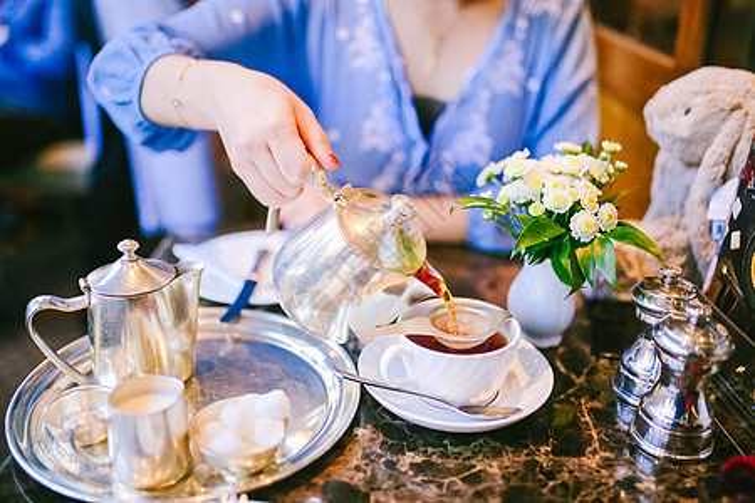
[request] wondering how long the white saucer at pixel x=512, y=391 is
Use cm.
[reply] Probably 14.8 cm.
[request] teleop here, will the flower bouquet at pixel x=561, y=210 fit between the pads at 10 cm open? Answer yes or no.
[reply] no
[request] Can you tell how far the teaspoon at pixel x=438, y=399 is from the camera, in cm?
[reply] Roughly 68.1 cm.
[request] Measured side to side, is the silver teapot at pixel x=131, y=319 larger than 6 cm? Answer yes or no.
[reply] yes
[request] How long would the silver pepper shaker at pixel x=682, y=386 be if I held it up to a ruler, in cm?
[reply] That's around 11.6 cm.
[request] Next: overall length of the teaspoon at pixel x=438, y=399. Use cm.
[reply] Roughly 14.3 cm at its longest.
